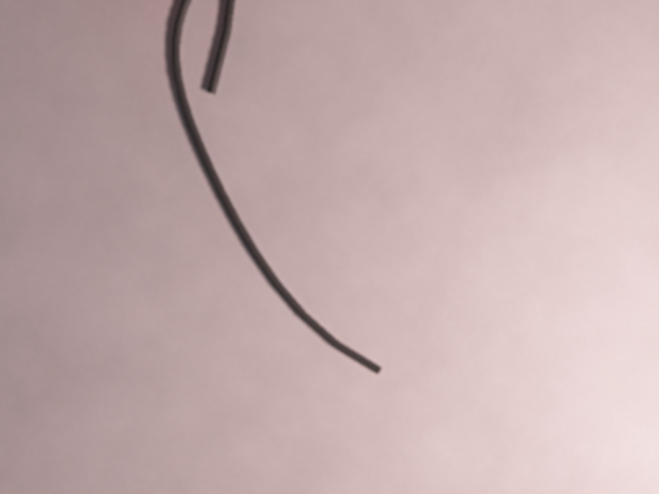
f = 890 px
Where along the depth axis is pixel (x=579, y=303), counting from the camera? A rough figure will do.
about 20 in

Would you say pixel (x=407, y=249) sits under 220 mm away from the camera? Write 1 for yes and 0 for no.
0

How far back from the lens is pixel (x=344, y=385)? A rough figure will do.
about 20 in

